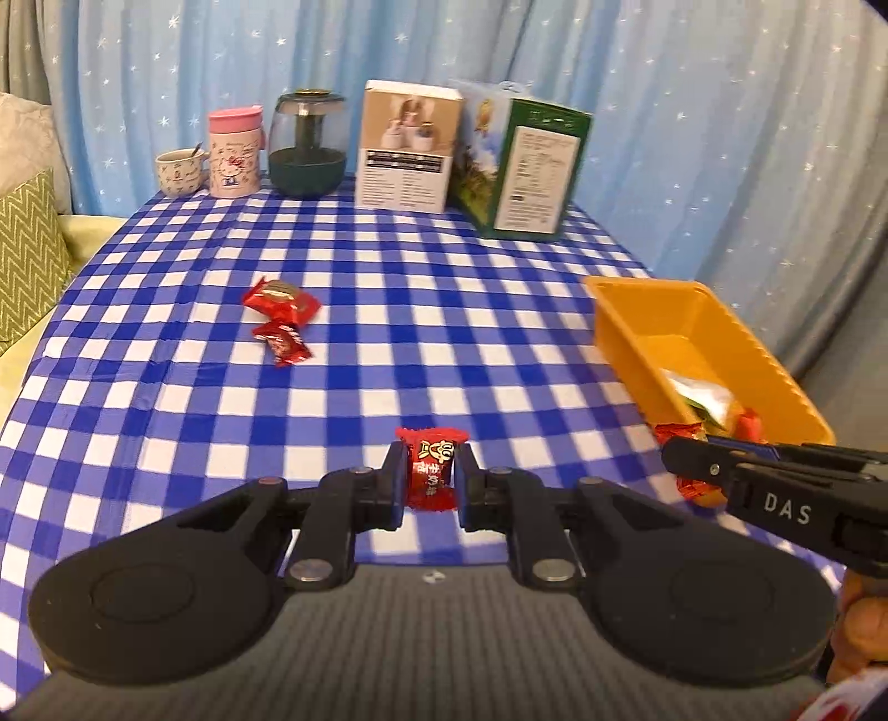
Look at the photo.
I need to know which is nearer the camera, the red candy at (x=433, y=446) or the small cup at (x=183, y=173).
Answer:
red candy
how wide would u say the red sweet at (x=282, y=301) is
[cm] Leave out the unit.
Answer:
3.7
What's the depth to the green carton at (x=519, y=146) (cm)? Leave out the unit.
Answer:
47.2
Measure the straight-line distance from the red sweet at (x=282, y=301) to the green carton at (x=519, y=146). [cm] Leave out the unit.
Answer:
34.6
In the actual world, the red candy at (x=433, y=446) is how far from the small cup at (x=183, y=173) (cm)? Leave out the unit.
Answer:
62.7
